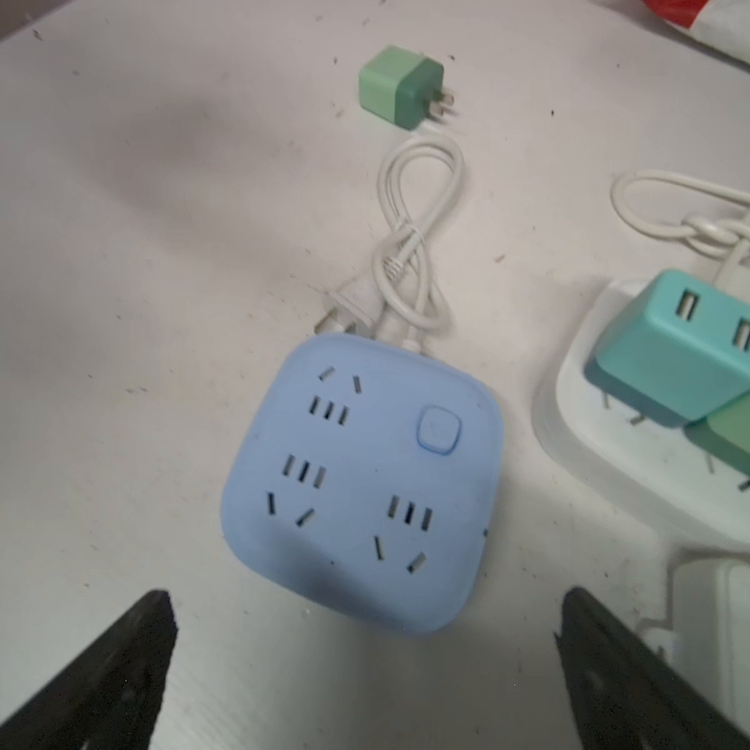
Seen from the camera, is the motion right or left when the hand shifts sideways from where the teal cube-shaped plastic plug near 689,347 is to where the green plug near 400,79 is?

left

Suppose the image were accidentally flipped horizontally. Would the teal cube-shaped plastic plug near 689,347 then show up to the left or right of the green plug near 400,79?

left

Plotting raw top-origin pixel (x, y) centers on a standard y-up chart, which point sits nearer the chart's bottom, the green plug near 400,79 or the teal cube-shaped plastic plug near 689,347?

the green plug

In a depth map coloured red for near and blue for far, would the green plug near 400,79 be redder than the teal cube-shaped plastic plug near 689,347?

no

